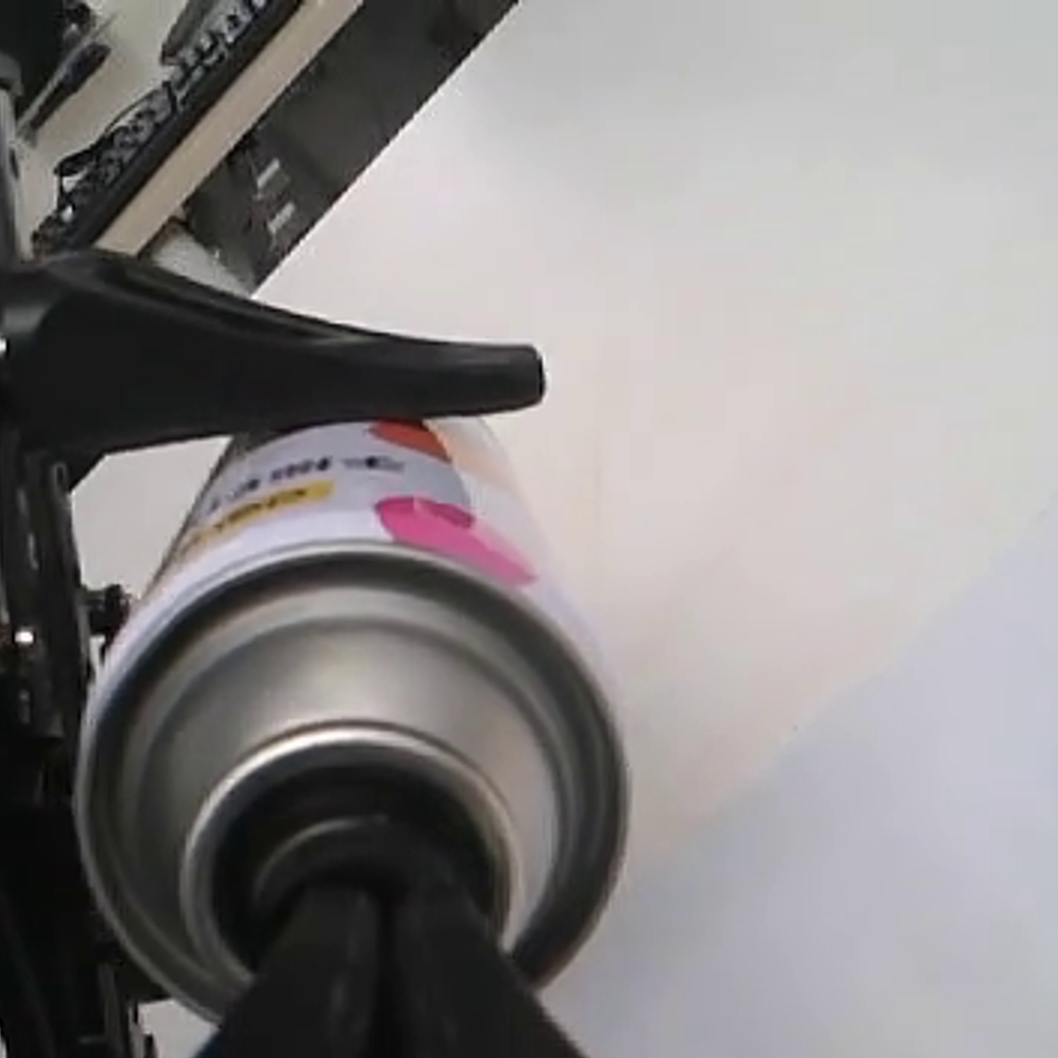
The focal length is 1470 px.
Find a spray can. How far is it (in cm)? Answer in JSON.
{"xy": [349, 645], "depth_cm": 13.2}
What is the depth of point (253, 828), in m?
0.128
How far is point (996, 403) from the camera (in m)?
0.368
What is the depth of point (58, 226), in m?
1.529
